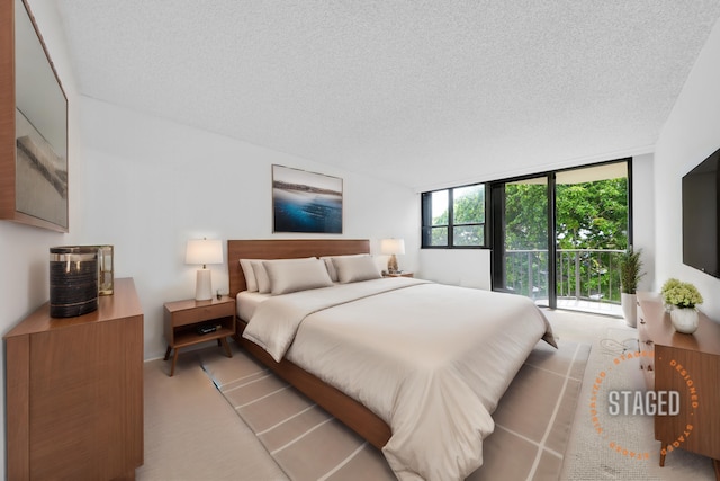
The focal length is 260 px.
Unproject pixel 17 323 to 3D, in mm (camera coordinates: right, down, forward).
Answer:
(-1348, 328, 1036)

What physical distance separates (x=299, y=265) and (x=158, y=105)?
6.58ft

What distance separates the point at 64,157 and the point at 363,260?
2998mm

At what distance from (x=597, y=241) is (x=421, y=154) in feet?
11.6

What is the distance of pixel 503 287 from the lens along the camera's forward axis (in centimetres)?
483

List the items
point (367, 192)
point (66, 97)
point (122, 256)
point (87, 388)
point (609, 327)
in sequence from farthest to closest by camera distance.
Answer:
1. point (367, 192)
2. point (609, 327)
3. point (122, 256)
4. point (66, 97)
5. point (87, 388)

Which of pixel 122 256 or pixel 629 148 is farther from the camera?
pixel 629 148

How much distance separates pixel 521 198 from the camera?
4.58m

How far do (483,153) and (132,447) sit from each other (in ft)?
13.6

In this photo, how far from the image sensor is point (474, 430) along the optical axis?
115 cm

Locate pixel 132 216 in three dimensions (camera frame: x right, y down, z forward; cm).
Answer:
(-210, -22, 243)

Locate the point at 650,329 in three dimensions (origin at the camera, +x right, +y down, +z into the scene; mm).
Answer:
(1789, 547, 1619)

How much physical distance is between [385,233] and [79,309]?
168 inches

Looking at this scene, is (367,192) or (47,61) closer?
(47,61)

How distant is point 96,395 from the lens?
3.54 ft

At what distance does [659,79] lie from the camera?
6.39ft

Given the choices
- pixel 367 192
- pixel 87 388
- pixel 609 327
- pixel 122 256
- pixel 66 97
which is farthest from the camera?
pixel 367 192

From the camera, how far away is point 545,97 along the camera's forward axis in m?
2.17

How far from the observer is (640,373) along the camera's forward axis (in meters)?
2.22

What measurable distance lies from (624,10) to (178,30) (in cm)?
247

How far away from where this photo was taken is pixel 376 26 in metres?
1.50

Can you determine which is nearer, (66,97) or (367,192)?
(66,97)

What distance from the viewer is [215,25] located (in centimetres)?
151
